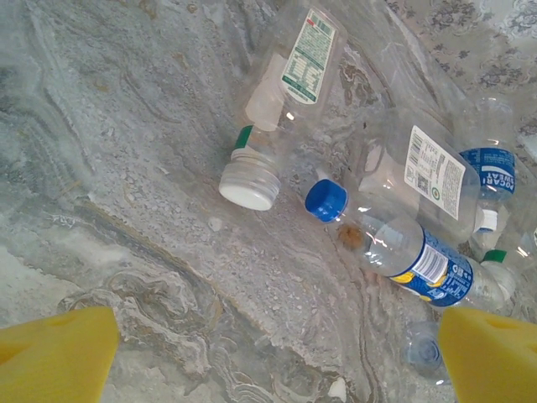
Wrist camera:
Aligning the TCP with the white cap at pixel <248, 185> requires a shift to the left.
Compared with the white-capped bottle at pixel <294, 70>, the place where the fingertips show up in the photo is lower.
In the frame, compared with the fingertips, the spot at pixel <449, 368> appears lower.
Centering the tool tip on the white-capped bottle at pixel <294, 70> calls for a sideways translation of 11 millimetres right.
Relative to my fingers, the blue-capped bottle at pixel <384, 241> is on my right.
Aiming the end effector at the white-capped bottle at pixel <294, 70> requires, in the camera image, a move up.
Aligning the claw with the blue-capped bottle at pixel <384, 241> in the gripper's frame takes 88 millimetres right and 72 millimetres down.
